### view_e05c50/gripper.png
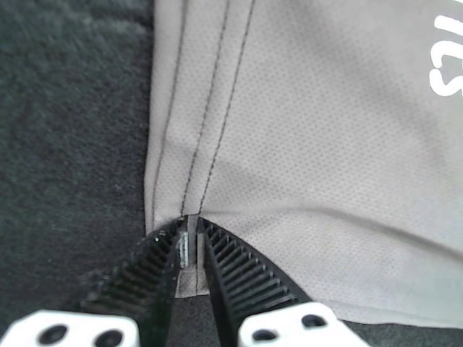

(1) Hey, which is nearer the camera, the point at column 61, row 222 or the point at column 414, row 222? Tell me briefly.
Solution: The point at column 61, row 222 is closer to the camera.
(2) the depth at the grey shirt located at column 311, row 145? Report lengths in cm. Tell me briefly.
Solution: About 13.2cm from the camera.
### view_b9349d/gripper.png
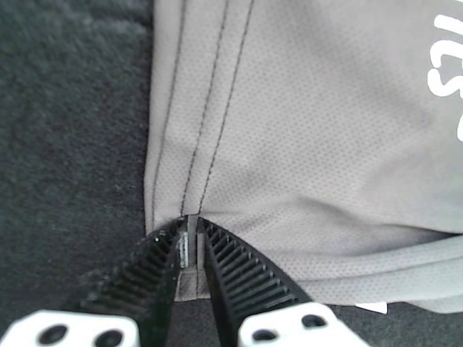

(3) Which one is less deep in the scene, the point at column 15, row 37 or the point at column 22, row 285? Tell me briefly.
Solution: The point at column 15, row 37 is in front.
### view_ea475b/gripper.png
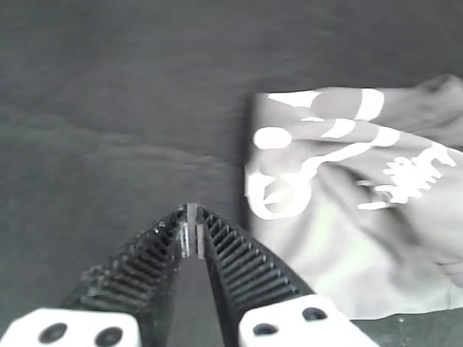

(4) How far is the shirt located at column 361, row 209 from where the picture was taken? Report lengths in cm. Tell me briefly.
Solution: Estimated at 18.1cm.
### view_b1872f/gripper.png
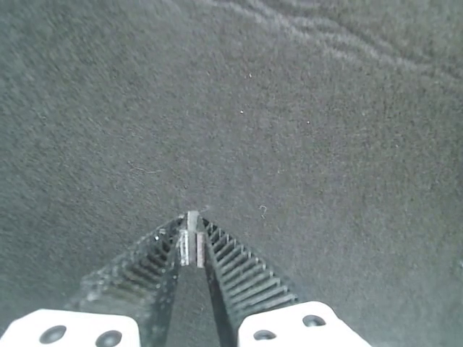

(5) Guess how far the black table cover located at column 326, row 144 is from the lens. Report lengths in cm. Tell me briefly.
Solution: It's 18.6cm away.
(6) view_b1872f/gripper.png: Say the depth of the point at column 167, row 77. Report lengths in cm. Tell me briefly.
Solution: The depth is 18.1cm.
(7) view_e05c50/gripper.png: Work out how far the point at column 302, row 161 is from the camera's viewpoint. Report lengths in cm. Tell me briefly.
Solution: Depth: 13.3cm.
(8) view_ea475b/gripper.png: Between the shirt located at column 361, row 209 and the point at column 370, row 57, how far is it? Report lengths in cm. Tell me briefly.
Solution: ~8.1cm
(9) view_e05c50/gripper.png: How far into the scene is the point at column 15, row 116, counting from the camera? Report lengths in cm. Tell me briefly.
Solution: Somewhere near 11.6cm.
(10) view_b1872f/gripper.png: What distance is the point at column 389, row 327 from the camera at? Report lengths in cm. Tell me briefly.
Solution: Approximately 21.3cm.
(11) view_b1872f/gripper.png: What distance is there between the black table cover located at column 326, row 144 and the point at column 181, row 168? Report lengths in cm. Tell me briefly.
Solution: The distance is about 8.4cm.
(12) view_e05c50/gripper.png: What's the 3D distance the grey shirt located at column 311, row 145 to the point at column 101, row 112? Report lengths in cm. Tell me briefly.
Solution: About 8.1cm, straight-line.
